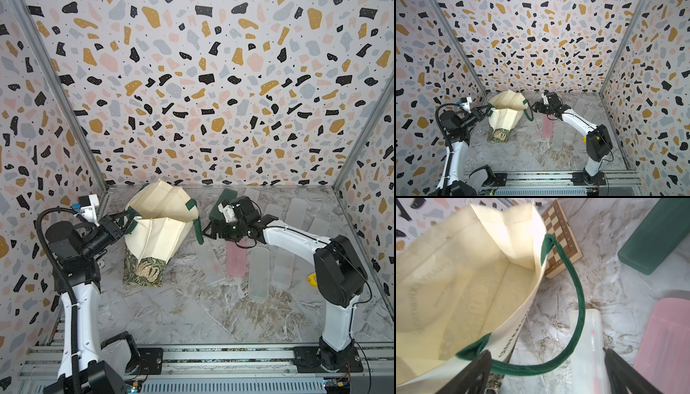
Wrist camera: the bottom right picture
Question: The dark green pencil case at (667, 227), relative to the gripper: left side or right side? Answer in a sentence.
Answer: That's right.

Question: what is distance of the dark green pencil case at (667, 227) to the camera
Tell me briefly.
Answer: Somewhere near 212mm.

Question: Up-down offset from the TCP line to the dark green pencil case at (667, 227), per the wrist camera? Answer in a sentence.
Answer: Jog 81mm up.

